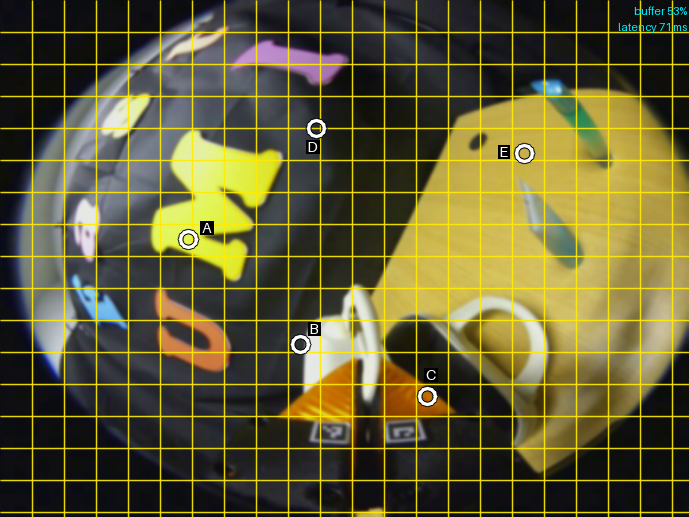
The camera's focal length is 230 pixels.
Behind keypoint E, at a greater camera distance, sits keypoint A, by 208 mm.
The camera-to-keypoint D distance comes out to 439 mm.
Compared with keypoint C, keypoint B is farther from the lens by 520 mm.
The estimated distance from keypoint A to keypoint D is 418 mm.
